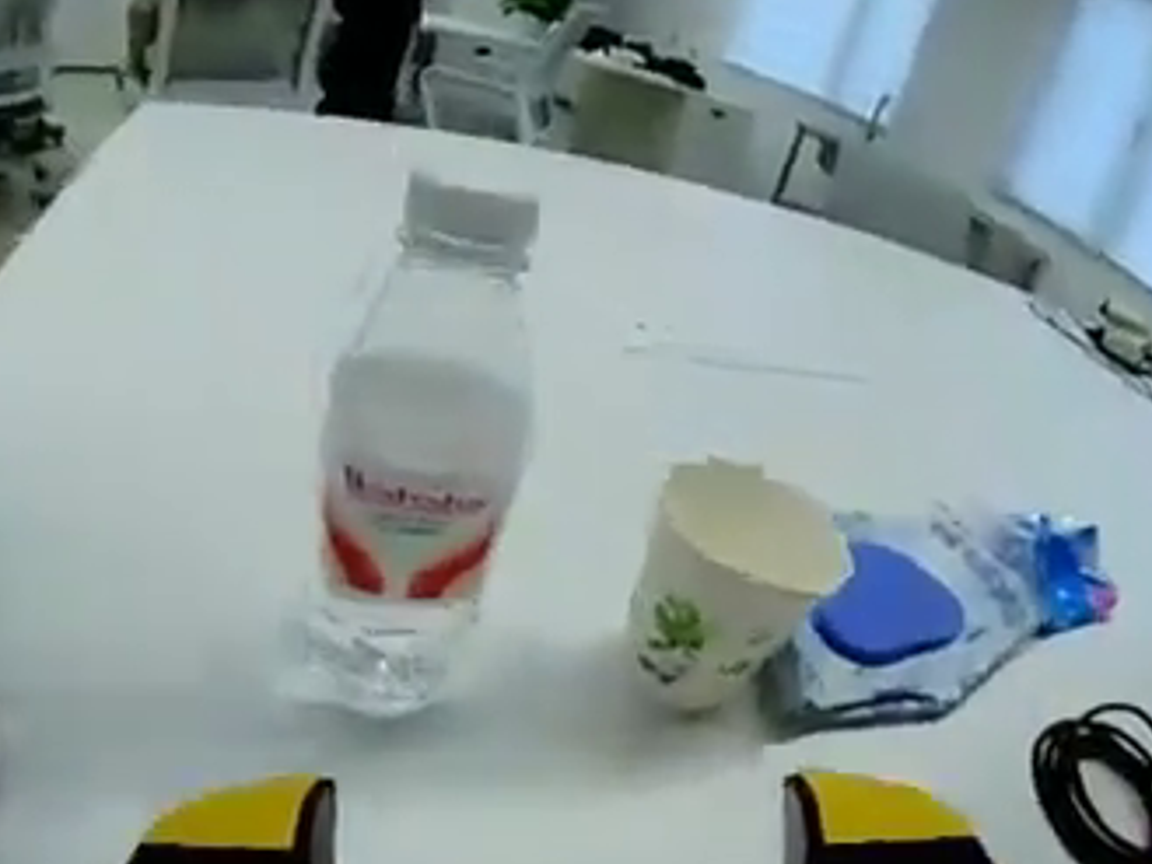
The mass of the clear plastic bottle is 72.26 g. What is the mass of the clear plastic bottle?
72.26 g
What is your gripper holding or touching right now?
Nothing
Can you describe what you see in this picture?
A clear plastic bottle, a paper cup with a green leafy print, a blue and white soft packet and a coil of black cable are on a white table in a bright room, with yellow gripper tips at the bottom edge.
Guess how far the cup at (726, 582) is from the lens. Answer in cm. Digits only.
23.1
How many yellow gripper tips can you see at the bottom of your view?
There are two yellow gripper tips.
